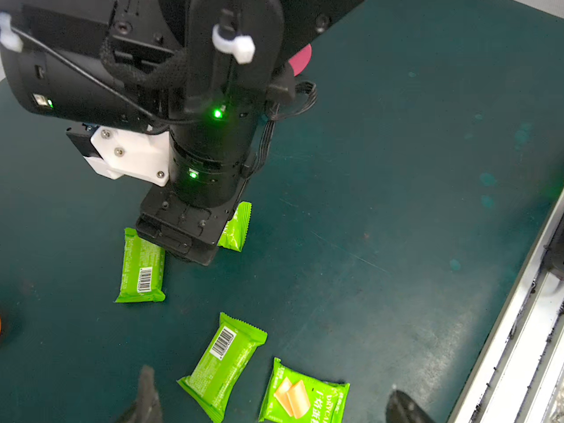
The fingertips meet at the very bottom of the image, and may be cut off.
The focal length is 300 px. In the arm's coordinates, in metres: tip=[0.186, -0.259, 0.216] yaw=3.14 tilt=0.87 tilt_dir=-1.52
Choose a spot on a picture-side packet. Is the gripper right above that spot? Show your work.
Picture-side packet: pixel (304, 405)
Spot straight below the gripper: (287, 385)
Gap right in the image ~ 0.015 m
Gap up in the image ~ -0.015 m
Image right, in the arm's axes = (cos(yaw), sin(yaw)) = (cos(3.14), sin(3.14)) = (-1.000, 0.002)
Image up, in the arm's axes = (-sin(yaw), cos(yaw)) = (-0.002, -1.000)
Move = gap right * image right + gap up * image up = 0.015 * (-1.000, 0.002) + (-0.015) * (-0.002, -1.000) = (-0.015, 0.015) m
Goal = tip + move = (0.186, -0.259) + (-0.015, 0.015) = (0.171, -0.244) m
Length of the move = sqrt((-0.015)**2 + 0.015**2) = 0.021 m
Lined up (within 0.02 m)? 0.021 >= 0.02, so no
